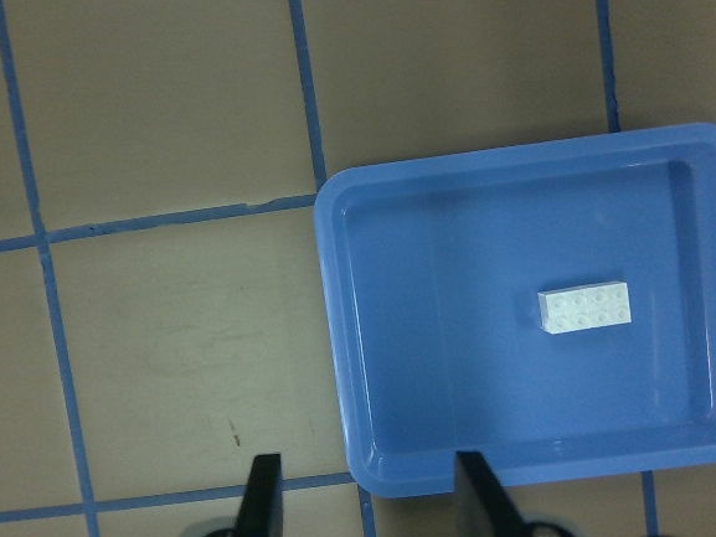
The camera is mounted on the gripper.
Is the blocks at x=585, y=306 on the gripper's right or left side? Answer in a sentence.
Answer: Compared with the jaws, the blocks at x=585, y=306 is off to the right.
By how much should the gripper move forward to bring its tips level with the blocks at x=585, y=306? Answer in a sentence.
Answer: The gripper's remaining advance to be level with the blocks at x=585, y=306 is 297 mm.
